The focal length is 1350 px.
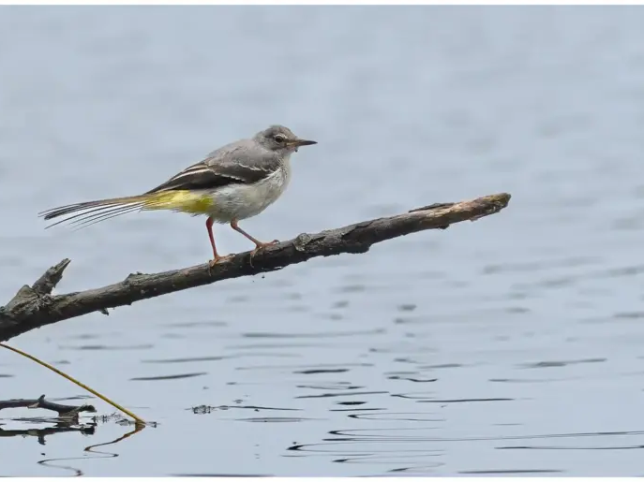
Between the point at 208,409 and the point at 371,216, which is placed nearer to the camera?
the point at 208,409

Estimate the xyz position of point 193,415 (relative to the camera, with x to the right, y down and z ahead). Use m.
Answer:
(-0.99, 1.35, 10.43)

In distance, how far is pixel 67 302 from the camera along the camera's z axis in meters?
9.54

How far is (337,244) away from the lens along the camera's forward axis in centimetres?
904

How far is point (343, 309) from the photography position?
46.1ft

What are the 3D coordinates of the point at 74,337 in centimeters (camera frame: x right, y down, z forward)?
(-244, 95, 1330)

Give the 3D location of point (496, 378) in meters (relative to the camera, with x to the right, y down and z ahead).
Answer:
(1.46, 1.16, 11.34)

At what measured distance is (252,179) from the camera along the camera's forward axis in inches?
428

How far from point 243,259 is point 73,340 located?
426 cm

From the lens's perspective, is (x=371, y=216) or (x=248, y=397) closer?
(x=248, y=397)

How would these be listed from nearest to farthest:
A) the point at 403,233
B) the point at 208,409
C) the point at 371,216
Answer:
the point at 403,233 < the point at 208,409 < the point at 371,216

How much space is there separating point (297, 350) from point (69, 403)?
2378 mm

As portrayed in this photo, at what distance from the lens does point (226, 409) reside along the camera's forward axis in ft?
34.7

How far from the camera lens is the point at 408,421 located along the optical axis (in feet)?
33.1

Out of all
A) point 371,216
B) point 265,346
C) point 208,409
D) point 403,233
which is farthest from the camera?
point 371,216

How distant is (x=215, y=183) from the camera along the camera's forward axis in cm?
1068

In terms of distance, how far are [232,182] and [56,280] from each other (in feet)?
5.83

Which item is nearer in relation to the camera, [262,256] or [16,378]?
[262,256]

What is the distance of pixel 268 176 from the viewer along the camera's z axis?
433 inches

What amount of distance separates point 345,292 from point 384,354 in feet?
7.96

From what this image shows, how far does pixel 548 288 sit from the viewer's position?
47.7ft

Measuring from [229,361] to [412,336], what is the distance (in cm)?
186

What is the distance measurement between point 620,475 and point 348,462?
1.80 m
